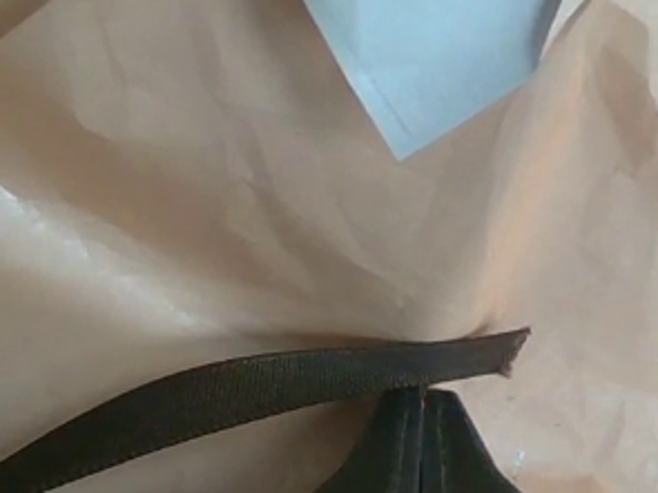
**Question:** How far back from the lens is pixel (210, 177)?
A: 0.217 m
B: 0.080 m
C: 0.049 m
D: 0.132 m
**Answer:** D

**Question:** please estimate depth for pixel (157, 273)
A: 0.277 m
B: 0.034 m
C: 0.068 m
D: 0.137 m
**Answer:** D

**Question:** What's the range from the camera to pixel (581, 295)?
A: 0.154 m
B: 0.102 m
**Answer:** A

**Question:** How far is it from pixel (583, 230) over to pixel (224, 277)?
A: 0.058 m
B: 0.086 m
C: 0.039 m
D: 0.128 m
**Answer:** A

